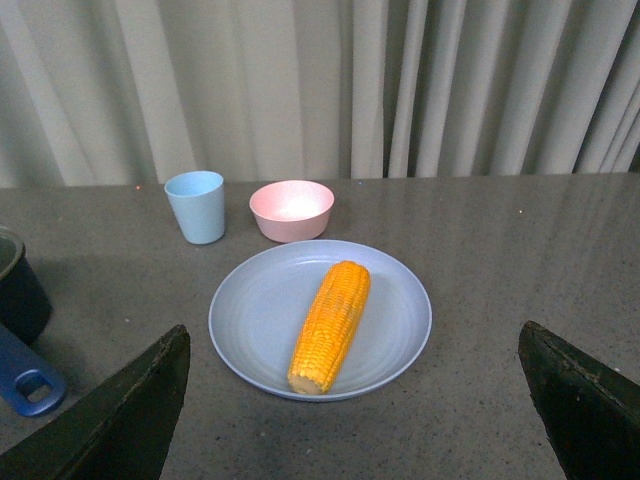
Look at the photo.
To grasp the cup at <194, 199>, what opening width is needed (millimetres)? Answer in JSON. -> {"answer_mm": 65}
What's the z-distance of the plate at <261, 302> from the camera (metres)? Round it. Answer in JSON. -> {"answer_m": 0.44}
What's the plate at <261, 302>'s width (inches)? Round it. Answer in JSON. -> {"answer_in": 8}
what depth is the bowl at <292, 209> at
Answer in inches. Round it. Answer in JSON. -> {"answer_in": 24}
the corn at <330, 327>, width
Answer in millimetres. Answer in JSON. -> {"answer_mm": 46}
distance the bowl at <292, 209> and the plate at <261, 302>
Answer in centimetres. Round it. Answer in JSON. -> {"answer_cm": 20}
